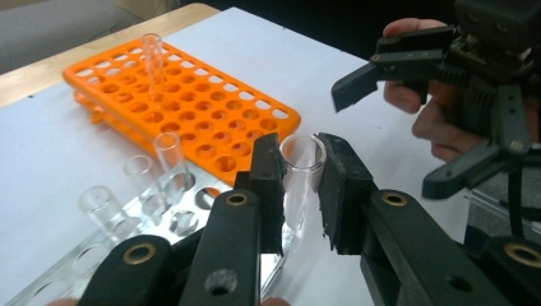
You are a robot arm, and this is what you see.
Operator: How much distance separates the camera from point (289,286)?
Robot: ~22.6 cm
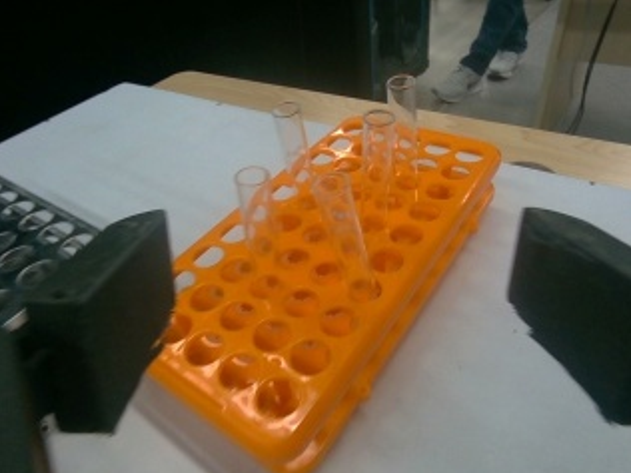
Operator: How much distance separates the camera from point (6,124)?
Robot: ~71.1 cm
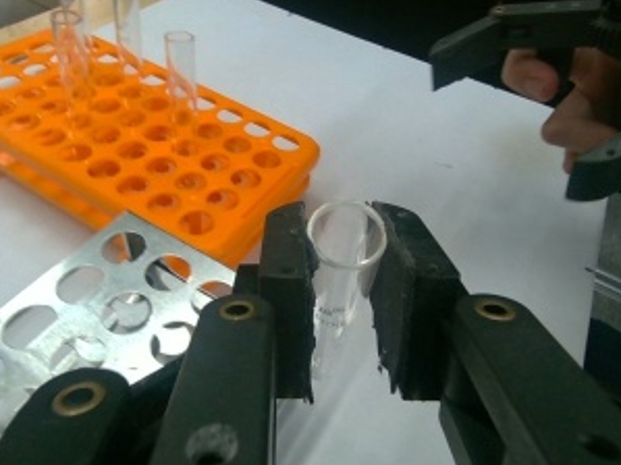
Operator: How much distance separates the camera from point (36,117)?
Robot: ~27.3 cm
